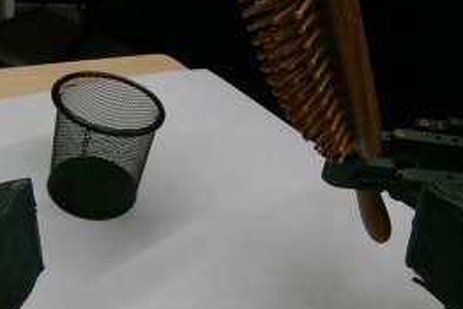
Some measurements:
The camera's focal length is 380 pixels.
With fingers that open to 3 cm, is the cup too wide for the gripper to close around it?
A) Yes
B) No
A)
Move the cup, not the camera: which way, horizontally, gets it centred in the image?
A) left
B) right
B)
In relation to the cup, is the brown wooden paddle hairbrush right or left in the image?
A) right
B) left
A)
